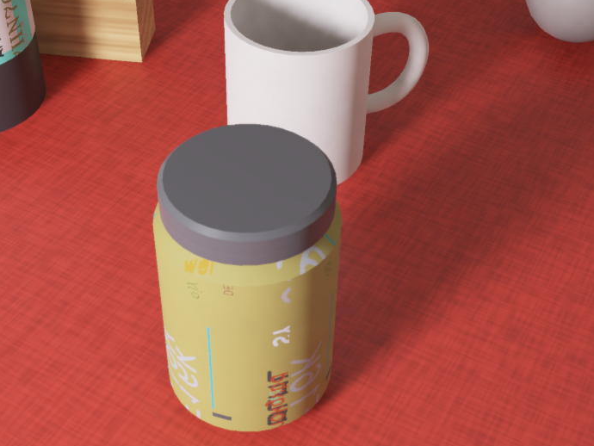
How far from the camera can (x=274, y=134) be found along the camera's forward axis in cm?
34.9

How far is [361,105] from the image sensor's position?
47.5cm

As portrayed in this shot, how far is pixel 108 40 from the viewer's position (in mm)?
562

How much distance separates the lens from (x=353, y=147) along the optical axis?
1.602 feet

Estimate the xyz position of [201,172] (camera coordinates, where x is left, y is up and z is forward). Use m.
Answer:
(0.033, 0.017, 0.333)

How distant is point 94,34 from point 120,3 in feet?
0.093

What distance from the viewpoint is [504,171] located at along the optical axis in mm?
506

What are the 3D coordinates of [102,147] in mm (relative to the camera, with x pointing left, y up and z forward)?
(103, 40, 513)

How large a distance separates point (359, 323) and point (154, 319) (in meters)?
0.090

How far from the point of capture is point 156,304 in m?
0.434

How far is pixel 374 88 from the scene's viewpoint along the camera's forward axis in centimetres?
55.8

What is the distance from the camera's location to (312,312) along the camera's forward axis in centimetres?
34.5

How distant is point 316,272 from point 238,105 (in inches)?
6.31

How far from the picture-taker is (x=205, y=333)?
34.3 centimetres

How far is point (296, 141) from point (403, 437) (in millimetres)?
128

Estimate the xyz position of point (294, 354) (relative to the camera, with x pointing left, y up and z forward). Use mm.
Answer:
(1, -48, 354)

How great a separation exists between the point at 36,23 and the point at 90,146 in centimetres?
9.7
